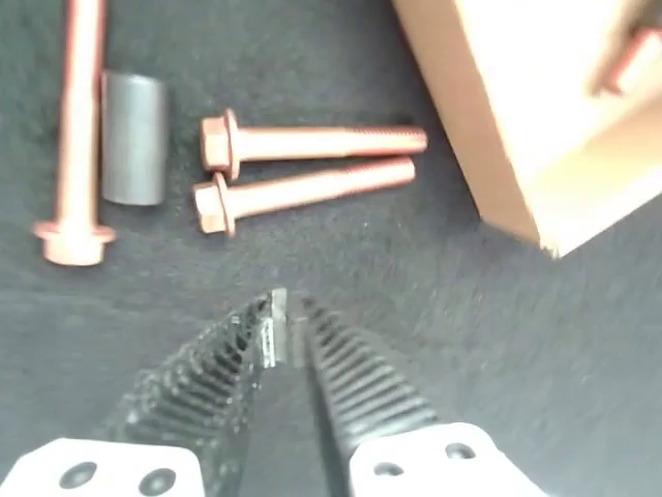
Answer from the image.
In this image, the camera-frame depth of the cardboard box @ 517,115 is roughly 158 mm.
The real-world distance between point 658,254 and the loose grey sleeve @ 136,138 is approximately 190 mm.
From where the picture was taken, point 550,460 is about 201 mm away.
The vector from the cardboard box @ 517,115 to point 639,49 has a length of 44 mm.
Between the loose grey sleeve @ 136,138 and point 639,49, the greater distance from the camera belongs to point 639,49.
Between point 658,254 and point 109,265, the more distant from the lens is point 658,254.
